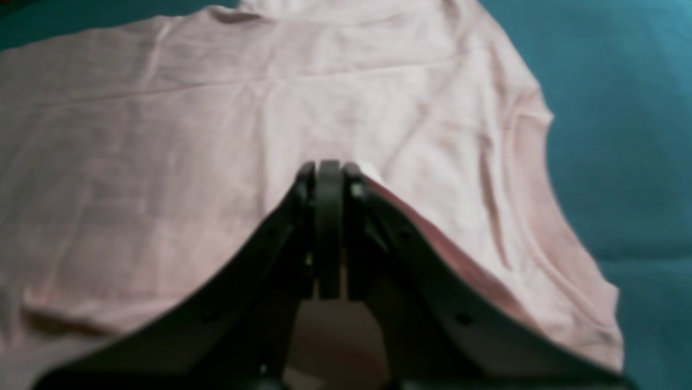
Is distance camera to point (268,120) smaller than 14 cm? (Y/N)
N.
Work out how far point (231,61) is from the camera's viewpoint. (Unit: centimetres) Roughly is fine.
32 cm.
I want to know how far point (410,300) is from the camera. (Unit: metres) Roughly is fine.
0.07 m.
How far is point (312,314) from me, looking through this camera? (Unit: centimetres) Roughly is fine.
19 cm.
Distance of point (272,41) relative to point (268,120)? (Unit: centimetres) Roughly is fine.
10 cm.
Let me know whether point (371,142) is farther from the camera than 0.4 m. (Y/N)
N.
